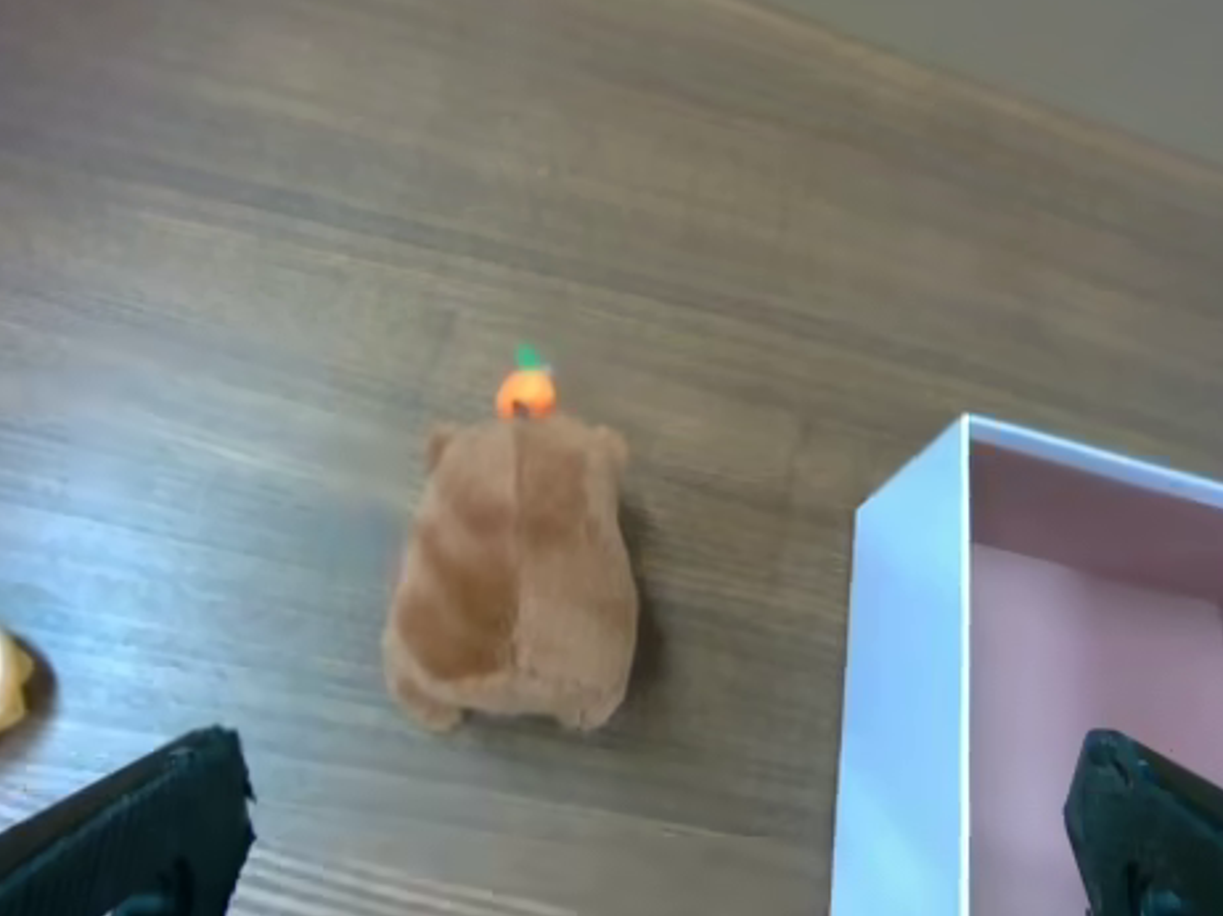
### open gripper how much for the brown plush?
6.9 cm

